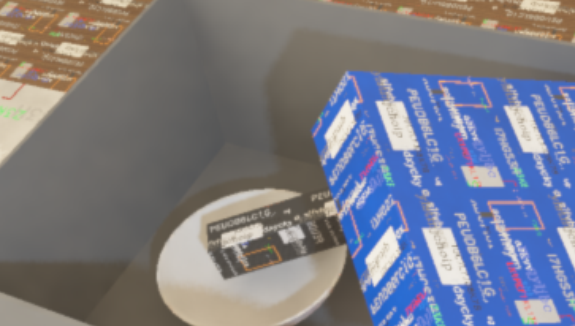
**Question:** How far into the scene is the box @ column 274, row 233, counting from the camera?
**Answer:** ~108.3 cm

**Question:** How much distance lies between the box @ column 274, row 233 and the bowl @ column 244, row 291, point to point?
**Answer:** ~8.6 cm

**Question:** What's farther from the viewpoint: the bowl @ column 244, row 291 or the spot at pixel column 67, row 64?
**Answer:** the spot at pixel column 67, row 64

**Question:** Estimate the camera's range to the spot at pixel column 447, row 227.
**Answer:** ~80.1 cm

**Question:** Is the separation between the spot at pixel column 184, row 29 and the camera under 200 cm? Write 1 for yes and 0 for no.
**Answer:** 1

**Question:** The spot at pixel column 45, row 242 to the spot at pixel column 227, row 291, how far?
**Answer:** ~18.2 cm

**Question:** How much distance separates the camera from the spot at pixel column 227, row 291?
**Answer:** ~114.2 cm

